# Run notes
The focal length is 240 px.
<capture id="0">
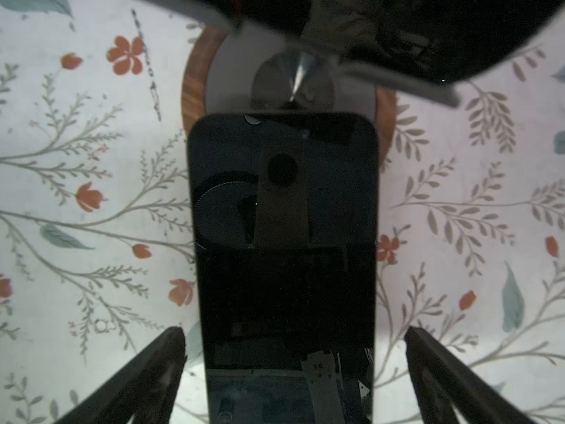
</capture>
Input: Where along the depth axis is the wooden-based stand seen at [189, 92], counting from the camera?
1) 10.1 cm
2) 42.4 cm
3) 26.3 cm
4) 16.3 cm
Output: 1) 10.1 cm
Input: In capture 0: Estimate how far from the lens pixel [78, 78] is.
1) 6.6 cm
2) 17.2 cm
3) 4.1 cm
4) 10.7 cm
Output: 4) 10.7 cm
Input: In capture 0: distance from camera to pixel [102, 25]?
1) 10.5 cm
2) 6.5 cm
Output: 1) 10.5 cm
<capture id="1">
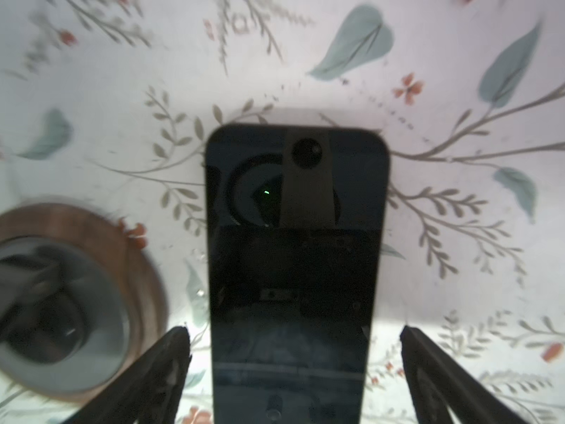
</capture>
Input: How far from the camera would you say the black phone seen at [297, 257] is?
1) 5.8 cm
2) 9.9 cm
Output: 2) 9.9 cm
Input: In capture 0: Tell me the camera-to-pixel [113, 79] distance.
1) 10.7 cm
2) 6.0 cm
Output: 1) 10.7 cm
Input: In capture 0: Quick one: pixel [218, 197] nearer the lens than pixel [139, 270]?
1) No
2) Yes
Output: 2) Yes
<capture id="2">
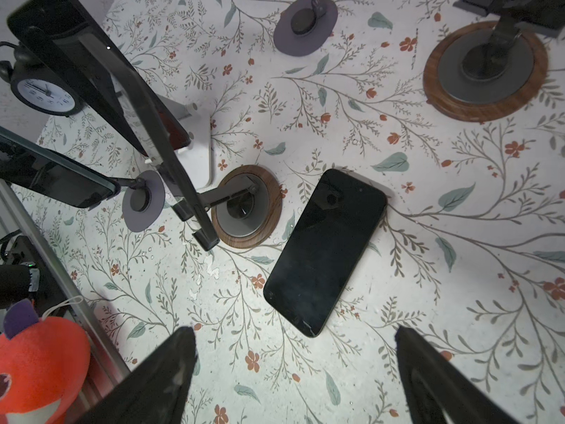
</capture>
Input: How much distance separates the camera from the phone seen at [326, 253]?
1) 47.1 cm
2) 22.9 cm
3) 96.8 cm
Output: 2) 22.9 cm
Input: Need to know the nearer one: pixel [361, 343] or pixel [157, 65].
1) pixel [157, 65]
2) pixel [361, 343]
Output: 2) pixel [361, 343]
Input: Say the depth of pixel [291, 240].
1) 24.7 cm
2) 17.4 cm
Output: 1) 24.7 cm
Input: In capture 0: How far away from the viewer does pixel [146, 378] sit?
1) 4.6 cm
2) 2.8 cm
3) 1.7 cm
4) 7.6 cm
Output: 4) 7.6 cm
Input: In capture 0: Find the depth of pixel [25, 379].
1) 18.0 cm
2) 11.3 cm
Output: 2) 11.3 cm
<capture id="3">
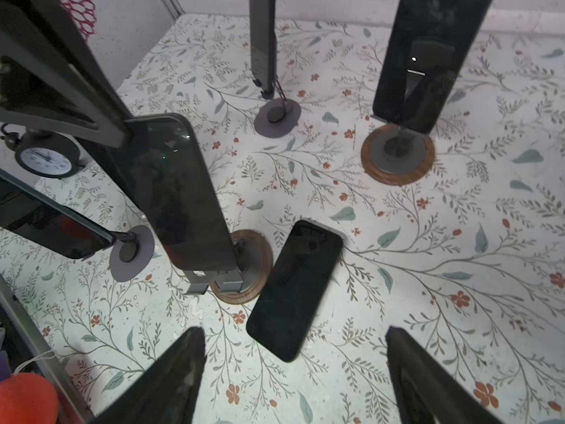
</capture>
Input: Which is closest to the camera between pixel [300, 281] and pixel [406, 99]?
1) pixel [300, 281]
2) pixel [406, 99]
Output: 2) pixel [406, 99]
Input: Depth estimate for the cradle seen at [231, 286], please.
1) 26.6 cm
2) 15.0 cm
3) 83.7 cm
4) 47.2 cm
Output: 1) 26.6 cm
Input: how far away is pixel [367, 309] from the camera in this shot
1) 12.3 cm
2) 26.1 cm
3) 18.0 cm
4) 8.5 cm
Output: 2) 26.1 cm
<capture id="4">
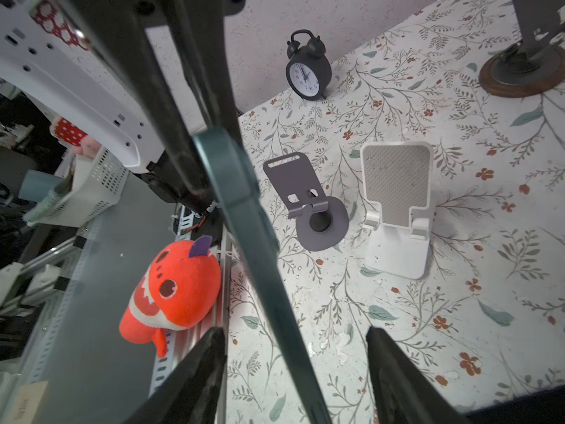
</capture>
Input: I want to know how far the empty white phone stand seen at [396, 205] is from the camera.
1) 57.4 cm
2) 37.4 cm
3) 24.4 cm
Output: 3) 24.4 cm
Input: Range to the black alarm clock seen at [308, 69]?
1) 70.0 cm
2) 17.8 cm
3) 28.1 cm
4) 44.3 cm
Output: 4) 44.3 cm
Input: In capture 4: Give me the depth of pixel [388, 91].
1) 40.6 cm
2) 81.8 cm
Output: 1) 40.6 cm
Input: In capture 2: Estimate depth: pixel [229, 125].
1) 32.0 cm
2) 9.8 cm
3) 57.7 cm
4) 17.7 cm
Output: 1) 32.0 cm
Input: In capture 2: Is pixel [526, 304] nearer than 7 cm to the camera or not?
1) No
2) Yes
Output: 1) No
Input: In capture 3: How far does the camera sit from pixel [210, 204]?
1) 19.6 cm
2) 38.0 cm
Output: 1) 19.6 cm
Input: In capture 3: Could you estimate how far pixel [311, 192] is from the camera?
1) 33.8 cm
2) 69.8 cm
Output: 1) 33.8 cm
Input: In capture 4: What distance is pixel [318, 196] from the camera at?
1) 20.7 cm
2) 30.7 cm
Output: 2) 30.7 cm
